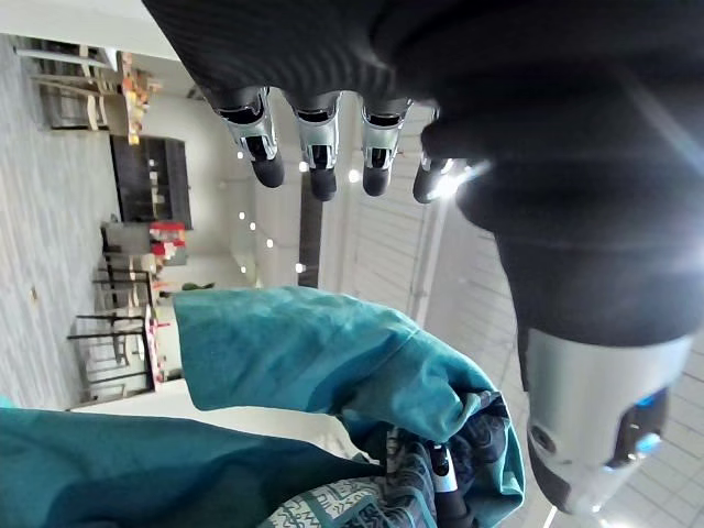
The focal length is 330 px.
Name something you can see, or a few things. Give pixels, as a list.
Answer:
- teal garment (308, 364)

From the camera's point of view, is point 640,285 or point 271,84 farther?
point 271,84

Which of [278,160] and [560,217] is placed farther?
[278,160]

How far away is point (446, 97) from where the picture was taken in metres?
0.063

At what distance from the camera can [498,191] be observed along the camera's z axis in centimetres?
6.1

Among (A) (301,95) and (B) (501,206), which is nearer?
(B) (501,206)

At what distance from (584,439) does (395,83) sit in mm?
93

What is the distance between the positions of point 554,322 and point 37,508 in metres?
0.186

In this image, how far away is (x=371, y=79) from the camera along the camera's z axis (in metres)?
0.079

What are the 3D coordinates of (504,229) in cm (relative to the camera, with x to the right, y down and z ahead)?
(2.7, -0.8, 6.2)

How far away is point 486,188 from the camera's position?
2.47 inches

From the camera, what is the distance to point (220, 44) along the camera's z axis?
2.98 inches

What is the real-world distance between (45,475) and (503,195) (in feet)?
0.623

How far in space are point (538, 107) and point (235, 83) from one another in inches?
2.98

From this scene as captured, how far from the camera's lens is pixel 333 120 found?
5.92 inches

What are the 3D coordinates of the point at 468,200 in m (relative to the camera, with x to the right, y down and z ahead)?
(0.022, -0.015, 0.068)

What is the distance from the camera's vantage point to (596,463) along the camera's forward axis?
0.264ft

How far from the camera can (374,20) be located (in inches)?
2.46
